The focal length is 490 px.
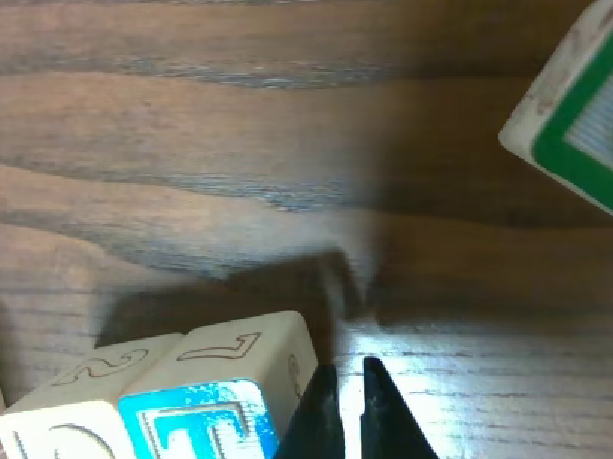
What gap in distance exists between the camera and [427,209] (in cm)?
10.1

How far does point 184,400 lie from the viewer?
0.090 m

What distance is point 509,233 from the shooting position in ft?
0.321

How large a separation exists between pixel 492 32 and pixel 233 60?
0.053m

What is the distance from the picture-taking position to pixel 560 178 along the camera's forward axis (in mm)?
66

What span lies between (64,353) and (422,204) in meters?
0.102

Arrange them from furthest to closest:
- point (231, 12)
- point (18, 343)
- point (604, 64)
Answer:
point (18, 343), point (231, 12), point (604, 64)

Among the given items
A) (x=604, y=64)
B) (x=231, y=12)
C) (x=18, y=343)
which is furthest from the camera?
(x=18, y=343)

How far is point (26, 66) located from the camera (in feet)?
0.384

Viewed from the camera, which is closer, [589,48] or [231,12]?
[589,48]

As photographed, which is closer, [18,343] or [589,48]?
[589,48]

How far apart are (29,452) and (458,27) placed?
12.2 centimetres

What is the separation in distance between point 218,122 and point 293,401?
0.061 metres

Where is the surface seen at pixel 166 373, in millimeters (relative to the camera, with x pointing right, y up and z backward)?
(-28, -28, -98)

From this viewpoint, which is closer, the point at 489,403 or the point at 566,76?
the point at 566,76

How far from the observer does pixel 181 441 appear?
0.301 ft

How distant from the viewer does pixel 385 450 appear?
0.062 meters

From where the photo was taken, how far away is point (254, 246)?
0.113 m

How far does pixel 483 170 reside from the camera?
9.6cm

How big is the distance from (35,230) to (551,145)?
121 millimetres

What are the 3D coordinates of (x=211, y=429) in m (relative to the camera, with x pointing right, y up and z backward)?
(-0.017, -0.037, -0.090)

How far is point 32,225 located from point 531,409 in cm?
12.8

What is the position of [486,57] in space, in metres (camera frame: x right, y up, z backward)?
(0.035, 0.034, -0.092)
